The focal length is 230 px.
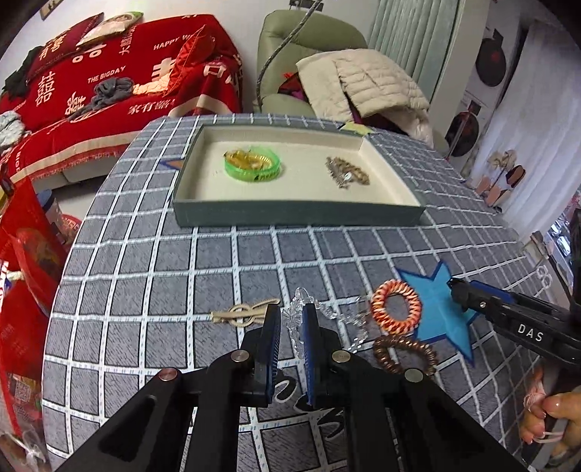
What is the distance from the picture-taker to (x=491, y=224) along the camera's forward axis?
0.354 meters

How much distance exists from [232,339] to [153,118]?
1033 millimetres

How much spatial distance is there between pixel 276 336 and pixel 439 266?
24.2cm

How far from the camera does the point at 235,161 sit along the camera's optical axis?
11.13 inches

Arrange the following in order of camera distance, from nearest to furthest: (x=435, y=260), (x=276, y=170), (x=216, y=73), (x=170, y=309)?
(x=170, y=309)
(x=435, y=260)
(x=276, y=170)
(x=216, y=73)

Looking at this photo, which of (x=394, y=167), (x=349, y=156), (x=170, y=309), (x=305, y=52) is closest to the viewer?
(x=170, y=309)

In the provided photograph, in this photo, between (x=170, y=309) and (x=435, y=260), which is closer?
(x=170, y=309)

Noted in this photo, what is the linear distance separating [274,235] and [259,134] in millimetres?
219

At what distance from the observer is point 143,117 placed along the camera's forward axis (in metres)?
0.783

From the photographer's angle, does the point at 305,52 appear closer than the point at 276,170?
No

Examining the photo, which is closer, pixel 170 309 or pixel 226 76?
pixel 170 309

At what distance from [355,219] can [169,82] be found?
46.58 inches

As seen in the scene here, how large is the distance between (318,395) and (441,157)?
69.7 cm

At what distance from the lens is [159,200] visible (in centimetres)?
24.5

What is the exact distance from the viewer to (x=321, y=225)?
25.4 centimetres

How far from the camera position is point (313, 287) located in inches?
7.79

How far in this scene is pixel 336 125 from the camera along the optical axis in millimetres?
504

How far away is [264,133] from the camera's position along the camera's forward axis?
1.202ft

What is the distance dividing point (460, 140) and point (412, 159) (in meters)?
1.847

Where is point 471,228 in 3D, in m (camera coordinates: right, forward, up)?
(0.315, 0.320, 0.019)

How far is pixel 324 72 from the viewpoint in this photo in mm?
721

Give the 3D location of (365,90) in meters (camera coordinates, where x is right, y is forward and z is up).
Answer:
(0.248, 0.652, 0.495)

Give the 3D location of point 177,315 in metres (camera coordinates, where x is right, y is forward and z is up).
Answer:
(-0.089, 0.160, -0.061)
